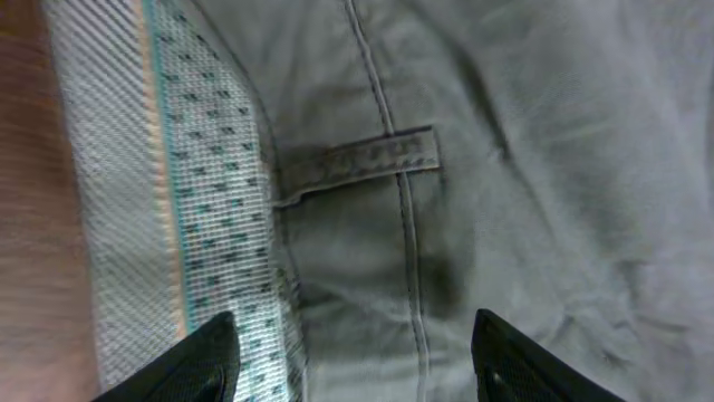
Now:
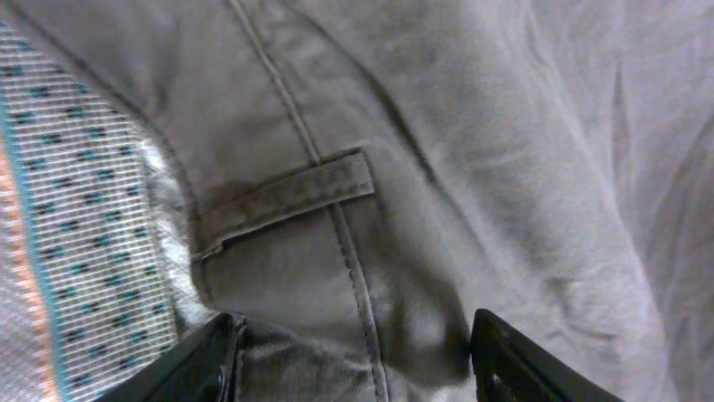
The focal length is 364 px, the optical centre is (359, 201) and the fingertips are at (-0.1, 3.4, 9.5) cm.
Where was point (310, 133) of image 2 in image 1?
[389, 106]
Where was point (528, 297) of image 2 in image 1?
[596, 282]
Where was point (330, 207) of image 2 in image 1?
[398, 175]
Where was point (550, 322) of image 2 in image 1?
[617, 310]
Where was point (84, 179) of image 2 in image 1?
[212, 133]
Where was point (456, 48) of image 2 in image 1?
[551, 20]
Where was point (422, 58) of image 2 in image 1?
[516, 31]
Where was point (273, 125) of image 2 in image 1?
[357, 95]
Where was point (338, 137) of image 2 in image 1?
[414, 113]
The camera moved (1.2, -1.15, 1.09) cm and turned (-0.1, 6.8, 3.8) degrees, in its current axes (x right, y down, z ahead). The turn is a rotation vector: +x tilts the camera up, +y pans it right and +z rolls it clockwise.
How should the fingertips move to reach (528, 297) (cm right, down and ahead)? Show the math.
Match in image 1: (596, 282)
Lens distortion: small
Without the rotation = (596, 282) rotated by (0.1, -6.8, -3.8) degrees = (543, 263)
Disparity in y = 263 - 297 = -34 px
Pixels from centre = 263 - 201 = 62 px
Depth = (focal length * move down - pixels from centre * move ahead) / disparity = (364 * (-1.15) - 62 * 1.09) / (-34) = (-418.6 - 67.58) / (-34) = -486.18 / (-34) = 14.3 cm
Right of the camera = (x - centre x) * depth / focal length = (528 - 359) * 14.3 / 364 = 6.6 cm
Down from the camera = (y - centre y) * depth / focal length = (297 - 201) * 14.3 / 364 = 3.8 cm
Offset = (right, down, depth) - fingertips = (6.6, 3.8, 14.3) - (-0.1, 3.4, 9.5) = (6.7, 0.4, 4.8) cm
Between the fingers? no
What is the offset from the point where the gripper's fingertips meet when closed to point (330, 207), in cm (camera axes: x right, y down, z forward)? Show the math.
Match in image 1: (398, 175)
Lens distortion: small
Without the rotation = (398, 175) rotated by (0.1, -6.8, -3.8) degrees = (353, 173)
Disparity in y = 173 - 207 = -34 px
Pixels from centre = 173 - 201 = -28 px
Depth = (focal length * move down - pixels from centre * move ahead) / disparity = (364 * (-1.15) - (-28) * 1.09) / (-34) = (-418.6 - (-30.52)) / (-34) = -388.08 / (-34) = 11.4 cm
Right of the camera = (x - centre x) * depth / focal length = (330 - 359) * 11.4 / 364 = -0.9 cm
Down from the camera = (y - centre y) * depth / focal length = (207 - 201) * 11.4 / 364 = 0.2 cm
Offset = (right, down, depth) - fingertips = (-0.9, 0.2, 11.4) - (-0.1, 3.4, 9.5) = (-0.8, -3.2, 1.9) cm
Between the fingers? no
